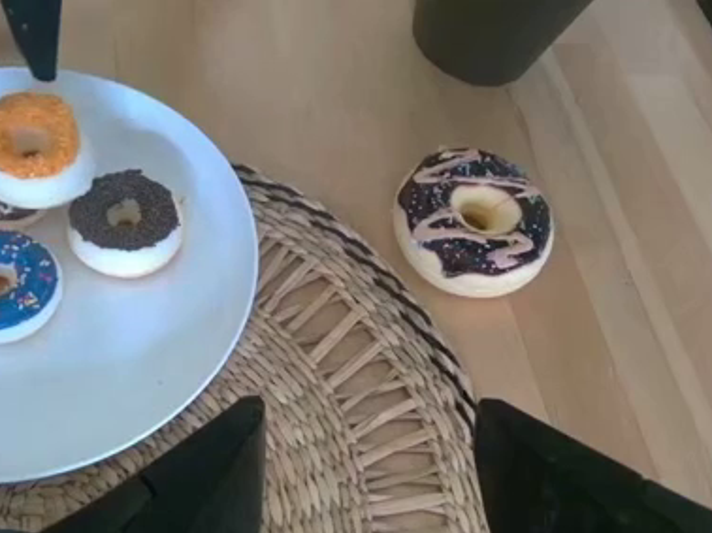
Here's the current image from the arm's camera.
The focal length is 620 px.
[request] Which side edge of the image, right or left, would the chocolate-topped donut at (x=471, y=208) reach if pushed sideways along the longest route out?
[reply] Left
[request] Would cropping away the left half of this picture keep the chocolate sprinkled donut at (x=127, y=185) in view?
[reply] No
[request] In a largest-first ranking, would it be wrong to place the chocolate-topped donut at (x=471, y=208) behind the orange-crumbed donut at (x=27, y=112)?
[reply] Yes
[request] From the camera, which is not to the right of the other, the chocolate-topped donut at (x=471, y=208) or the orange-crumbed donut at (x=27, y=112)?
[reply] The orange-crumbed donut
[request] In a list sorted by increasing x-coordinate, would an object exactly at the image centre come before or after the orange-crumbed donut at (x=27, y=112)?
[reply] After
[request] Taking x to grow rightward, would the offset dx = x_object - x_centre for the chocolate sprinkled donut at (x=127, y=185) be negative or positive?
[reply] Negative
